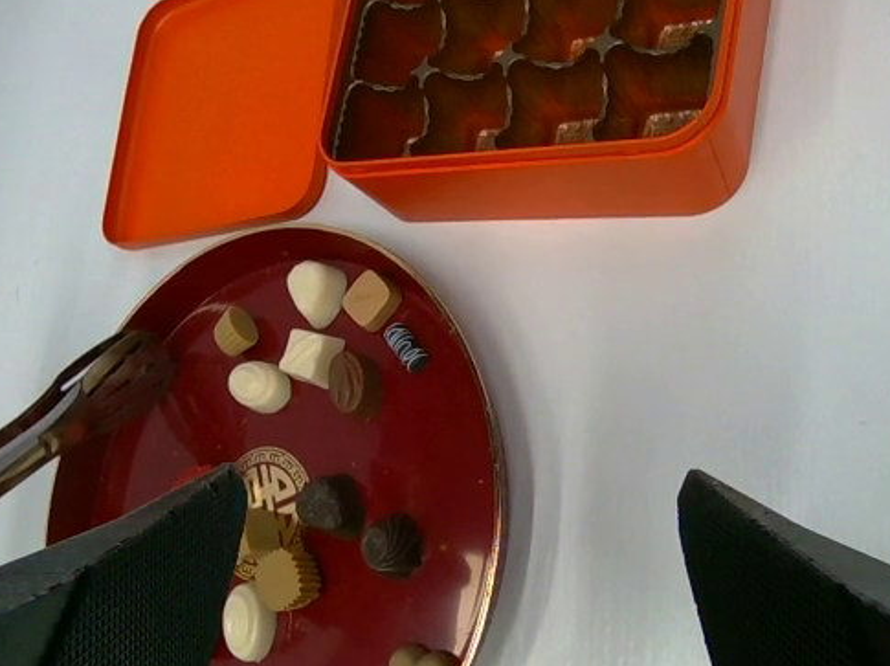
(1) The gold emblem sideways from the fingers: how far?
Solution: 10.3 cm left.
(2) In gripper-forward terms, how far away is the gold emblem from the tips?
Solution: 13.2 cm.
(3) Say how far the tool tip is from the orange box near (476, 90).
Solution: 23.3 cm.
(4) sideways move needed to align with the orange lid?
Solution: 16.0 cm left.
(5) how far forward along the gripper's pointing direction is the orange lid relative to the finger tips
Solution: 33.0 cm.
(6) what's the forward distance to the plate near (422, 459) from the fingertips along the gripper's pointing direction
Solution: 11.3 cm.
